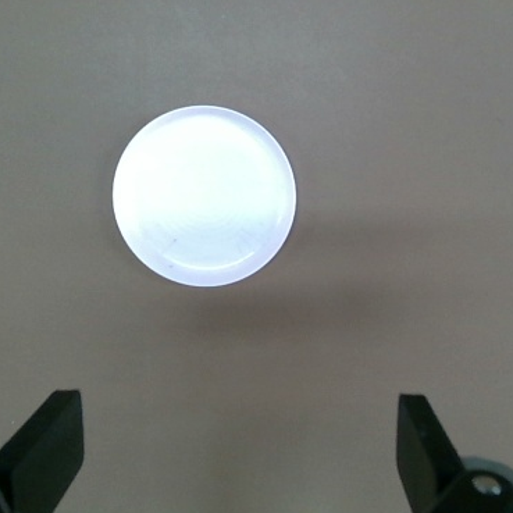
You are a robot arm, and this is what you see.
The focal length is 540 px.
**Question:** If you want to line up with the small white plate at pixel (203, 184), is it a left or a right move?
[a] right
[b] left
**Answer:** b

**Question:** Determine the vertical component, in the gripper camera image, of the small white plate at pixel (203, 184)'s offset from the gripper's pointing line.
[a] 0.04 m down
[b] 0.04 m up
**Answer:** b

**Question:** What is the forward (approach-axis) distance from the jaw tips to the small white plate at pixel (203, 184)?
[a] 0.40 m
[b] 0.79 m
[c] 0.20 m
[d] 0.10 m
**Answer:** a

